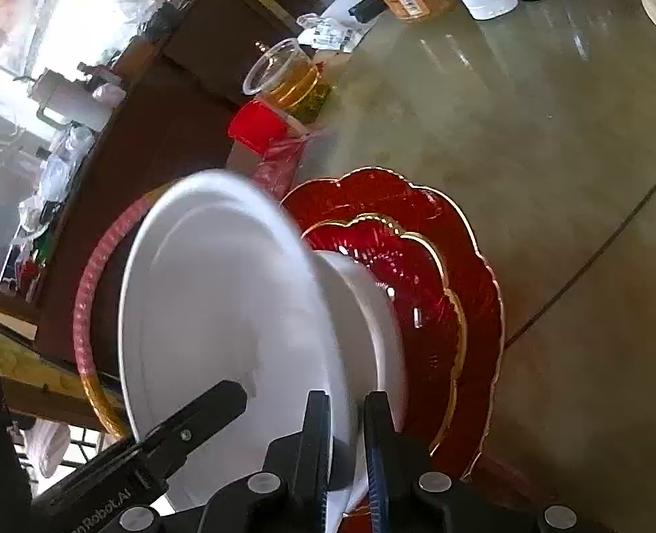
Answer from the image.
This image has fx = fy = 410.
[request] What's the distance to point <1, 254> from the camera position? Tell me briefly.
[reply] Point <1, 254> sits about 89.2 cm away.
[request] i need the depth for point <636, 491>
Tell me briefly.
[reply] The depth is 12.6 cm.
[request] closest to cam between point <342, 122> and point <86, 412>? Tell me briefly.
[reply] Point <342, 122> is nearer.
[request] I need the actual distance from point <258, 418> to point <206, 207>, not the on-screen one. Tell me briefly.
[reply] Approximately 9.5 cm.
[request] Can you tell how far point <258, 418> is from the camera? Tell me briefly.
[reply] 17.3 cm.
[request] Quick one: how much further out is point <607, 75> than point <206, 207>? Tell me briefly.
[reply] The gap is 4.9 cm.
